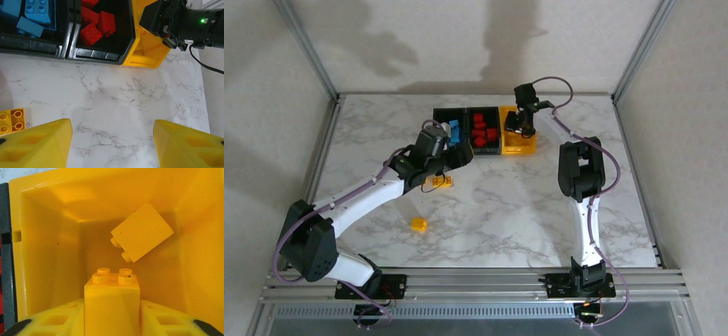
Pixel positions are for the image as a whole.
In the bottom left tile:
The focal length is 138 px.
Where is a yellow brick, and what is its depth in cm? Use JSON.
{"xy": [112, 302], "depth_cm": 7.7}
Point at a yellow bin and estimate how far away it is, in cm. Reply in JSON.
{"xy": [45, 238], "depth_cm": 9.9}
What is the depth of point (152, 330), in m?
0.061
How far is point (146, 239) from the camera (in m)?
0.108
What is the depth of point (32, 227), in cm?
8.9
